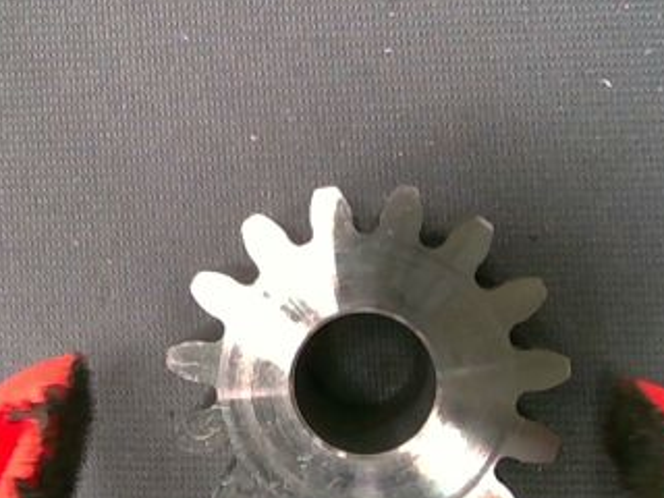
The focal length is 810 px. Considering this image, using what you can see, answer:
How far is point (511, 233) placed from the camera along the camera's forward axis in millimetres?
108

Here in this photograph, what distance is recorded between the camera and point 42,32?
0.108 metres

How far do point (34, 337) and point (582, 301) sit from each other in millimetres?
74

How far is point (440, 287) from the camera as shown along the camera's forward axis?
0.307 ft

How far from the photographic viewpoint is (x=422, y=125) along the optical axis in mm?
108

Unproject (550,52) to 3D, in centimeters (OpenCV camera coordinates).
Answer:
(2.9, -2.6, 10.8)

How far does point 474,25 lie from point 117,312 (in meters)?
0.062

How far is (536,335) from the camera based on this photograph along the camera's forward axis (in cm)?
10.8

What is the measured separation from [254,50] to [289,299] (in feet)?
0.117

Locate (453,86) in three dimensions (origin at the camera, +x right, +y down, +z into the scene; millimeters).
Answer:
(16, -22, 108)

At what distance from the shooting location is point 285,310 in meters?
0.095

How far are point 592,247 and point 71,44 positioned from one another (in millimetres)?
75

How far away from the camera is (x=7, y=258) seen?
109 mm

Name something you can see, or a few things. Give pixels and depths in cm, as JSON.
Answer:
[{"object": "gear", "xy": [368, 380], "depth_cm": 10.1}]

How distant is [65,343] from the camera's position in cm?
10.9
